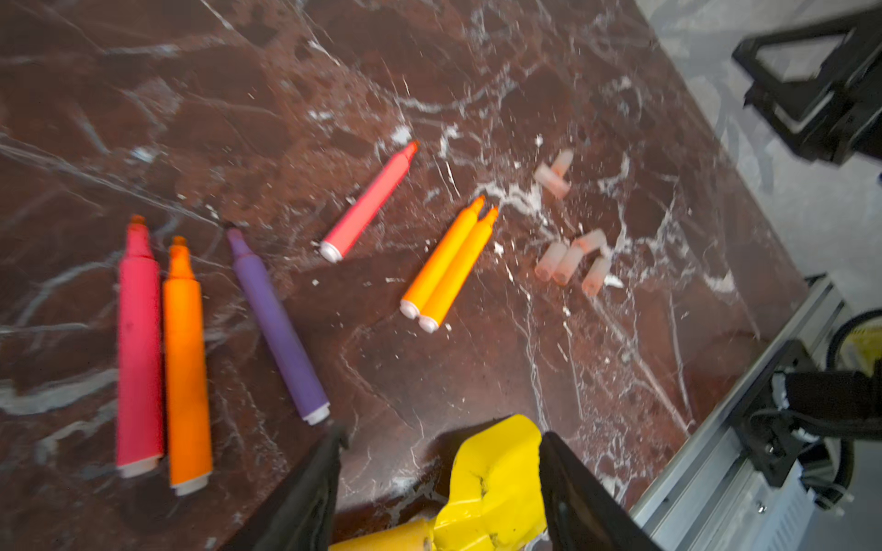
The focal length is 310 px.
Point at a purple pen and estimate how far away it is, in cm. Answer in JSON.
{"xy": [295, 366], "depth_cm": 17.4}
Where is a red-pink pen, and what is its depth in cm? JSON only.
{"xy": [359, 215], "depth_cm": 21.6}
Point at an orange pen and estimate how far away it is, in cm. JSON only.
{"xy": [182, 289], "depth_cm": 16.5}
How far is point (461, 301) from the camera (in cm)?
24.1
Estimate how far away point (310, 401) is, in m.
0.172
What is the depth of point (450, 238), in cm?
24.0
